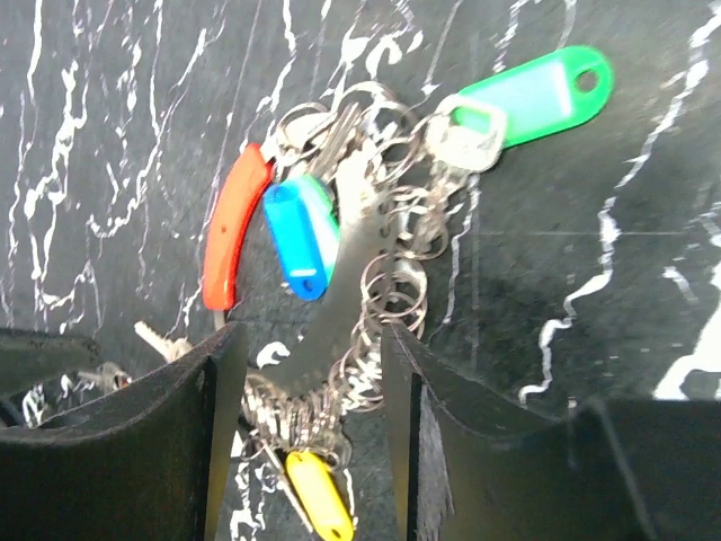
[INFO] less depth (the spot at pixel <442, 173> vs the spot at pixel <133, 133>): The spot at pixel <442, 173>
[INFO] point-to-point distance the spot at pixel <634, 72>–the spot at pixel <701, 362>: 8.3 cm
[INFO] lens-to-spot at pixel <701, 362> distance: 14.1 cm
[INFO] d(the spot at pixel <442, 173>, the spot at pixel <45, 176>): 26.1 cm
